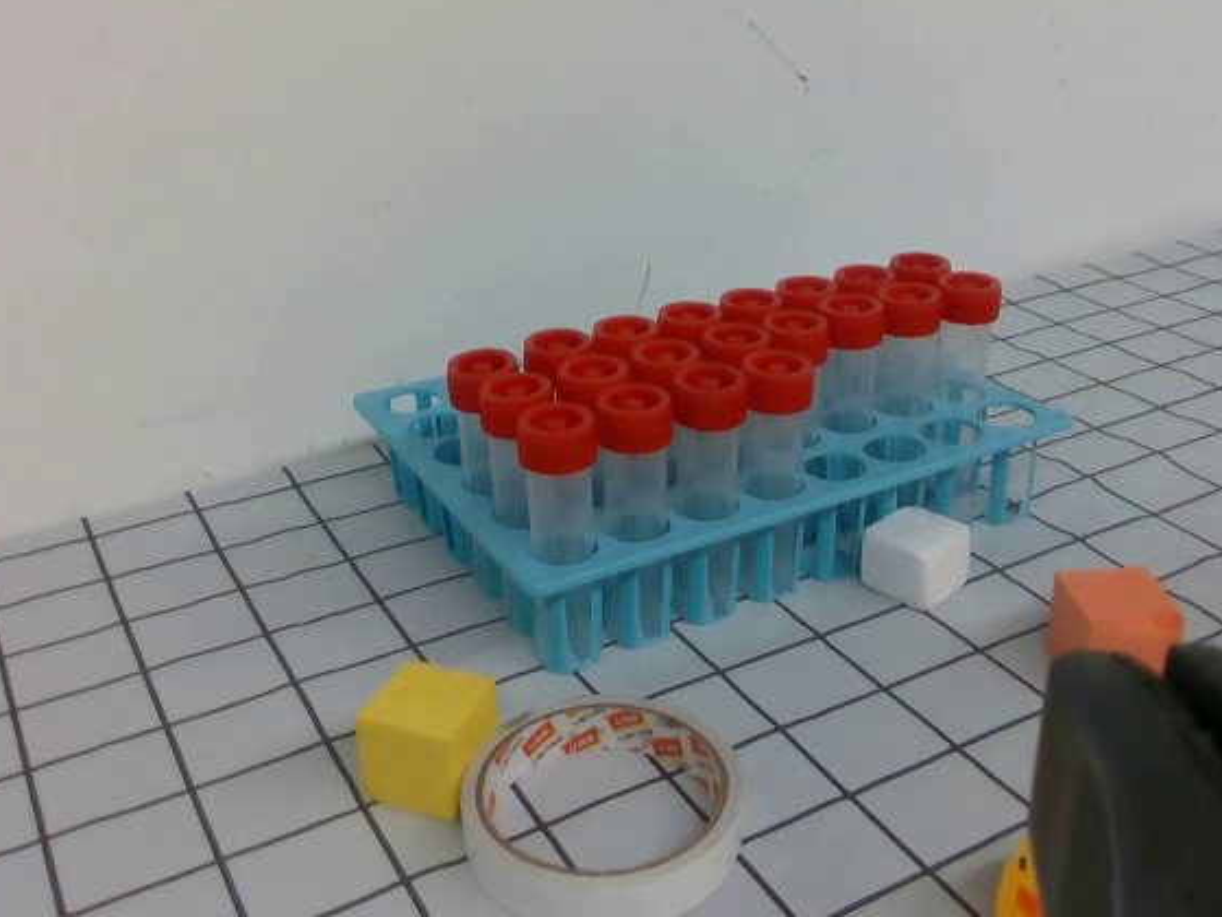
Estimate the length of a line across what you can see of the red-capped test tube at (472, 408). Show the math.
True size: about 5.2 cm
Edges: (460, 465), (486, 348)
Apparent size = sqrt((486 - 460)^2 + (465 - 348)^2) = 120 px
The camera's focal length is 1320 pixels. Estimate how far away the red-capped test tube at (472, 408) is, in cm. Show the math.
Depth = focal length * true size / apparent size = 1320 * 5.2 / 120 = 57.2 cm
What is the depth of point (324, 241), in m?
0.69
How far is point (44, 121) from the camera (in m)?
0.59
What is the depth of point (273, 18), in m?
0.63
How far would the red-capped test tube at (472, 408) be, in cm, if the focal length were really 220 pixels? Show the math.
Depth = focal length * true size / apparent size = 220 * 5.2 / 120 = 9.5 cm
